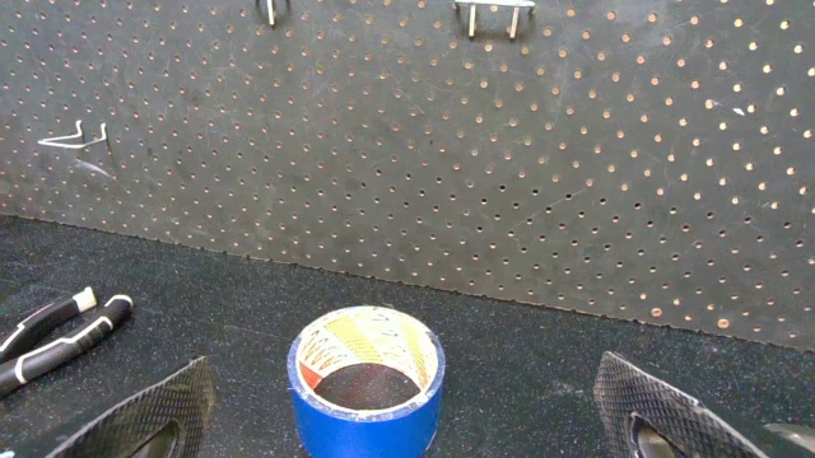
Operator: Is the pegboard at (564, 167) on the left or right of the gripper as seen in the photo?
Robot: right
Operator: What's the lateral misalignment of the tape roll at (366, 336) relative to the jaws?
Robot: 30 mm to the left
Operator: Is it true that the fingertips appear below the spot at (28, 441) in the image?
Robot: no
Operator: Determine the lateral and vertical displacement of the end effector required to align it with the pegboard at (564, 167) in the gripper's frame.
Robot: 117 mm to the right, then 32 mm down
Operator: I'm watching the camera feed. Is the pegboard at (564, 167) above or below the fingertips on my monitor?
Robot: above
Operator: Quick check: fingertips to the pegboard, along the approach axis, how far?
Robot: 231 mm
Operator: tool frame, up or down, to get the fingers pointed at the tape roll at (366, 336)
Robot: down
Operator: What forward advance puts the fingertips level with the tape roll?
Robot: 144 mm
